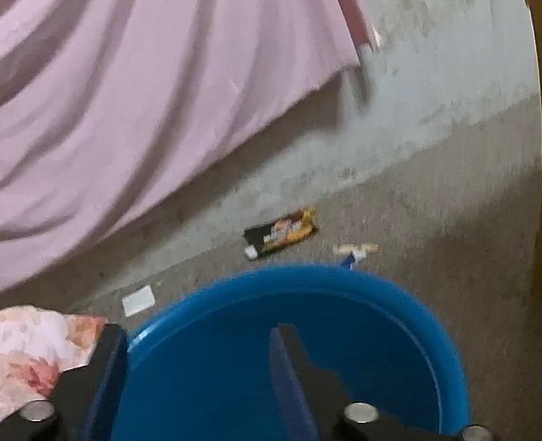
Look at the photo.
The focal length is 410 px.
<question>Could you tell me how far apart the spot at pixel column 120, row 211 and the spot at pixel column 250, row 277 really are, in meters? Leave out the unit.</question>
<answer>0.772</answer>
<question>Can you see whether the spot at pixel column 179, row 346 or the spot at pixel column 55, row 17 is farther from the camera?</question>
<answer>spot at pixel column 55, row 17</answer>
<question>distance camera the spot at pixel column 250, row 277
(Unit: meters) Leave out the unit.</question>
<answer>0.329</answer>
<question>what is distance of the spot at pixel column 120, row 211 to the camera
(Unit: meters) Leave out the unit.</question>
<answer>1.002</answer>
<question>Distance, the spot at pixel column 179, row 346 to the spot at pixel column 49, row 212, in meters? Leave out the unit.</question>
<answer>0.798</answer>
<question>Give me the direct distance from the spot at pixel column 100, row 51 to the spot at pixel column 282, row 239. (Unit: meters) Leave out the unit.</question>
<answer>0.713</answer>
